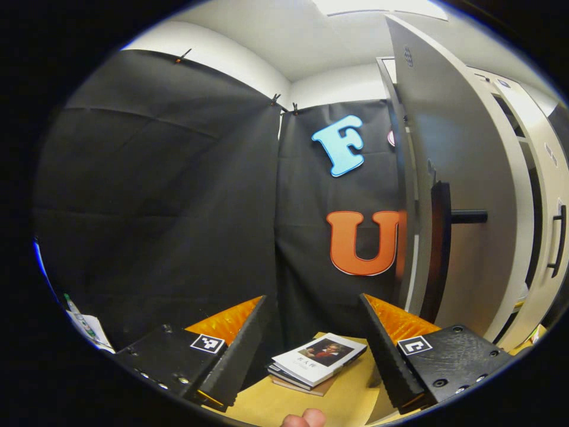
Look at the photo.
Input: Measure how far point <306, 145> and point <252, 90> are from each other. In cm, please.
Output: 57.7 cm
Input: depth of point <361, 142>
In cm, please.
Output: 86.7 cm
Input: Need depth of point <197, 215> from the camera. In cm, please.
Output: 76.1 cm
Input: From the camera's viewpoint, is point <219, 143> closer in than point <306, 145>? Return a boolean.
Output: True
